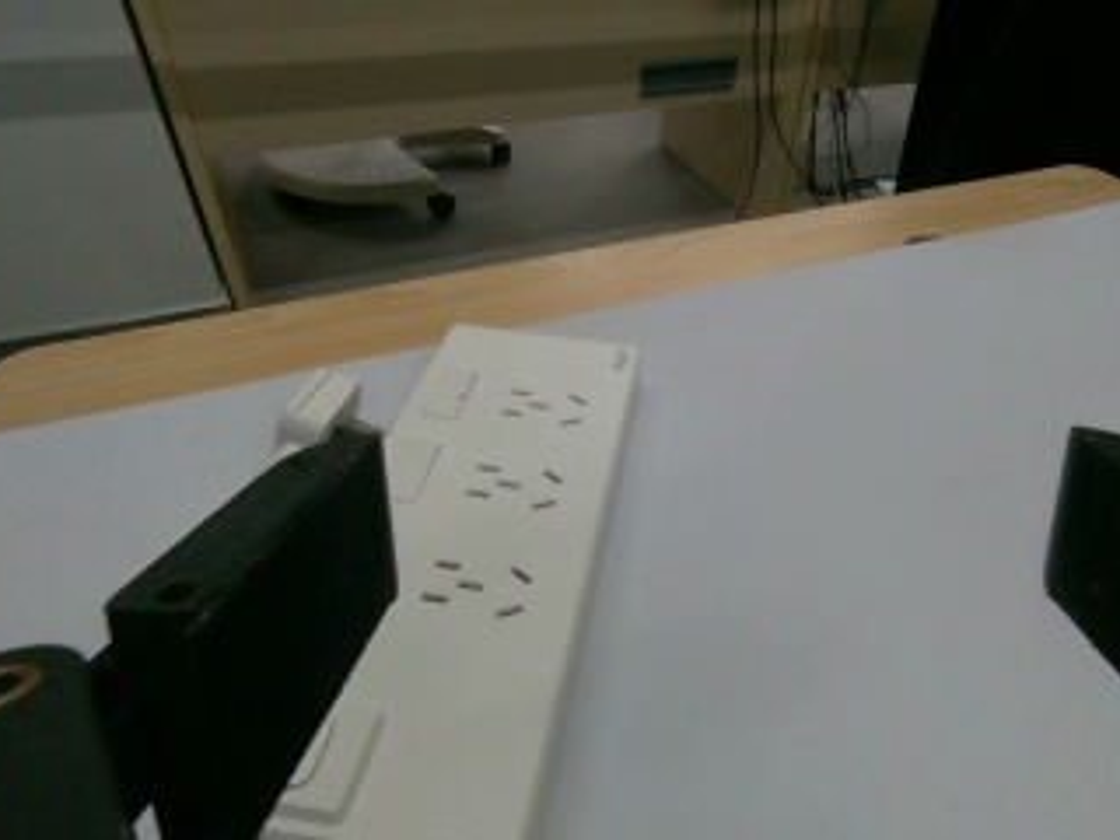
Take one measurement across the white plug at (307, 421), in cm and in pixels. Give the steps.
Real span: about 3.9 cm
Edge pixels: (274, 455), (351, 378)
Apparent span = sqrt((351 - 274)^2 + (455 - 378)^2) = 109 px
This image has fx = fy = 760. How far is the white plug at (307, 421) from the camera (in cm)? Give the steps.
Distance = focal length * real span / apparent span = 760 * 3.9 / 109 = 27.2 cm
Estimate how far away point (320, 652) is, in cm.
8.0
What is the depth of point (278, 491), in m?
0.081
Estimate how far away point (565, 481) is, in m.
0.271
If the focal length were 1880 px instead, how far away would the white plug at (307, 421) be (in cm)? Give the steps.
Distance = focal length * real span / apparent span = 1880 * 3.9 / 109 = 67.3 cm
